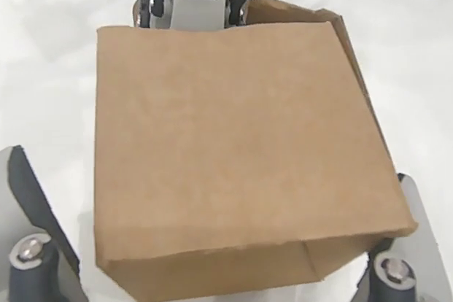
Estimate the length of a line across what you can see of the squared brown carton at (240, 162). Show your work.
True span ≈ 7.9 cm
Endpoints: (95, 166), (390, 158)
Apparent span = sqrt((390 - 95)^2 + (166 - 158)^2) = 295 px
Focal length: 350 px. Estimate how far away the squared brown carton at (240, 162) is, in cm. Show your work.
Distance from the camera = focal length * true span / apparent span = 350 * 7.9 / 295 = 9.4 cm
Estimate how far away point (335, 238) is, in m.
0.084
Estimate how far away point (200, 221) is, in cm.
8.2
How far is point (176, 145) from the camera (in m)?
0.091
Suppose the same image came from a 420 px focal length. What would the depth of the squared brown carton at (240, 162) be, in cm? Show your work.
Distance from the camera = focal length * true span / apparent span = 420 * 7.9 / 295 = 11.2 cm
